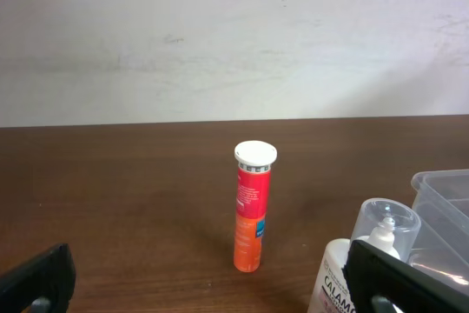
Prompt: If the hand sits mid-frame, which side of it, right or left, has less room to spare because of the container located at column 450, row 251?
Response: right

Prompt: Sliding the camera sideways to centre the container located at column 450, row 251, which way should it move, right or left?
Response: right

